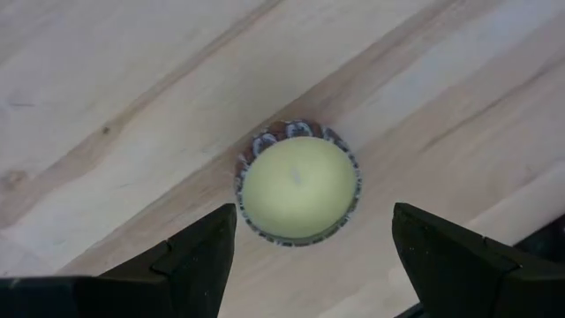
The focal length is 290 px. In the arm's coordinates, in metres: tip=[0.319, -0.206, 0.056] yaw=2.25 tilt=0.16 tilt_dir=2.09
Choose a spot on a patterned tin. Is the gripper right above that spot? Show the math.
Patterned tin: at (298, 187)
Going straight down, the gripper lands at: (295, 178)
Error right in the image ≈ 0.002 m
Error up in the image ≈ -0.005 m
Image right, in the arm's axes = (cos(yaw), sin(yaw)) = (cos(2.25), sin(2.25)) = (-0.628, 0.778)
Image up, in the arm's axes = (-sin(yaw), cos(yaw)) = (-0.778, -0.628)
Move = error right × image right + error up × image up = 0.002 × (-0.628, 0.778) + (-0.005) × (-0.778, -0.628) = (0.003, 0.005) m
Goal = tip + move = (0.319, -0.206) + (0.003, 0.005) = (0.322, -0.201) m
Length of the move = √(0.003² + 0.005²) = 0.006 m
Lined up (within 0.02 m)? 0.006 < 0.02, so yes
